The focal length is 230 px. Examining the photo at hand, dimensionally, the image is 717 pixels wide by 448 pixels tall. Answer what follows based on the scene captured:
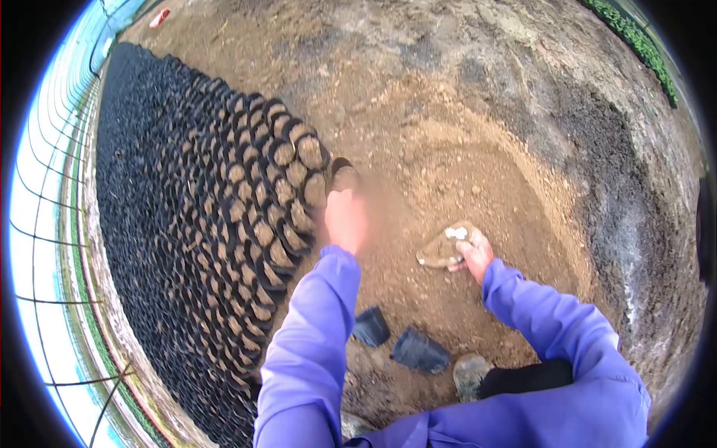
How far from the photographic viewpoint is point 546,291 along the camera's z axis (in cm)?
29.1

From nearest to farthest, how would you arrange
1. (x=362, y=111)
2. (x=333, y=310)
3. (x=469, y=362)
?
(x=333, y=310)
(x=469, y=362)
(x=362, y=111)

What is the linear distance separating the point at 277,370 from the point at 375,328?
259mm

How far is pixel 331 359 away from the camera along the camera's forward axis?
0.30 meters

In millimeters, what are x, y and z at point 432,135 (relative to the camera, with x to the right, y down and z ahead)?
(153, -208, 458)

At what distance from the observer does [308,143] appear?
495 mm

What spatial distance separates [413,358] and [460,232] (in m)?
0.28

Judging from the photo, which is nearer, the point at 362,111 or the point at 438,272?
the point at 438,272

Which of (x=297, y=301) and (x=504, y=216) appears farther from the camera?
(x=504, y=216)

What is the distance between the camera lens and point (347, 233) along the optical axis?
1.322 ft

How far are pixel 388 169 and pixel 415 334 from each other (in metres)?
0.36

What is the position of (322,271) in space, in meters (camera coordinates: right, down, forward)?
(-0.060, 0.063, 0.341)

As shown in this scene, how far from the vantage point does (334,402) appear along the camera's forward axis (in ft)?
0.77

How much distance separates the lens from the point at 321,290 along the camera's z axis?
0.32 meters

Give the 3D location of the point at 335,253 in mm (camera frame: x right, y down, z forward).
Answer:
(-42, 36, 355)

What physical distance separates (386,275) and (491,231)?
256 mm

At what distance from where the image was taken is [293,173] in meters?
0.51

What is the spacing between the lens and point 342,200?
0.41 m

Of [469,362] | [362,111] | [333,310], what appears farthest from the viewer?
[362,111]

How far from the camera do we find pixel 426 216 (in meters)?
0.49

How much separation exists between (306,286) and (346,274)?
6.5 centimetres

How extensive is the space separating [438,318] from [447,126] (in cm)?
42.4

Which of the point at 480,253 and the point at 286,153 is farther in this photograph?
the point at 286,153
